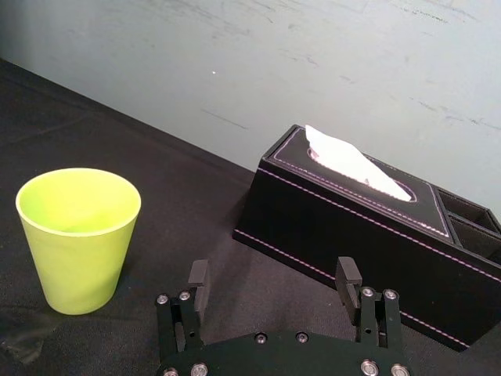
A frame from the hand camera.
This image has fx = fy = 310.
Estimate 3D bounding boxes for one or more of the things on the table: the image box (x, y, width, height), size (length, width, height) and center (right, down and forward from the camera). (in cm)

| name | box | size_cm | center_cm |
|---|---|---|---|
| yellow-green plastic cup | [16, 168, 125, 147] | [6.1, 6.0, 8.3] | [-10.8, 4.0, 19.8] |

